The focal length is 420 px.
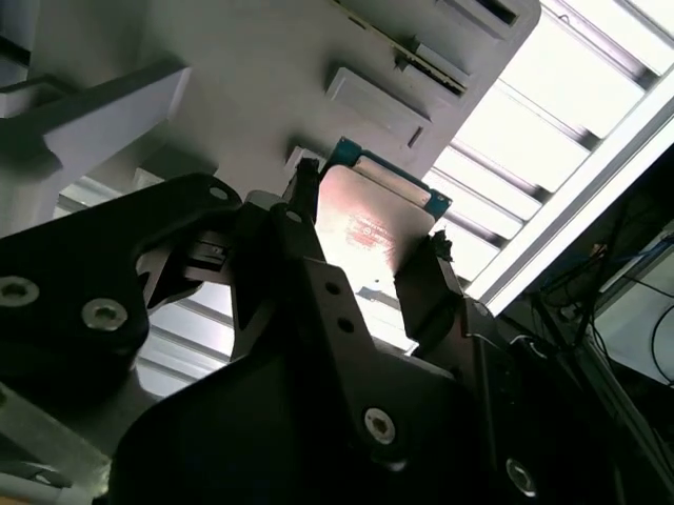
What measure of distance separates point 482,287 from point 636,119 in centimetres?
13.7

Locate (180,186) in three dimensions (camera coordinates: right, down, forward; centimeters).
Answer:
(-3.8, -1.6, 10.2)

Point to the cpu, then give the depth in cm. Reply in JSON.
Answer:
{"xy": [371, 216], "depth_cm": 14.5}

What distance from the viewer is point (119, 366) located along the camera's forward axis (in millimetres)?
63

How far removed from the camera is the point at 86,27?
0.693ft

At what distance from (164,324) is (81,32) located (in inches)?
8.11

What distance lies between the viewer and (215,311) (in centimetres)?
32.1

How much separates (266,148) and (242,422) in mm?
201

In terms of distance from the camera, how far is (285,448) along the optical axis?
0.202ft

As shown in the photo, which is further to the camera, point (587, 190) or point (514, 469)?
point (587, 190)

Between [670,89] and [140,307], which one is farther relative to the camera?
[670,89]

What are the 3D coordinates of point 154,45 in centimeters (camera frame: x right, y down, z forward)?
(-9.4, -10.6, 21.5)

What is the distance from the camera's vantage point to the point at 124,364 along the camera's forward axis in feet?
0.207

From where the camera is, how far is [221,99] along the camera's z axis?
228 millimetres

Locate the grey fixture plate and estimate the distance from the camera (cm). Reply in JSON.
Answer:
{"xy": [264, 74], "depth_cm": 22.1}

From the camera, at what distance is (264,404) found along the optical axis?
0.217 ft

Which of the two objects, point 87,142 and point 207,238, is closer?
point 207,238

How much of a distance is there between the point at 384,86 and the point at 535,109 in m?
0.088

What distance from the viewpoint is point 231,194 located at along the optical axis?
0.365 feet
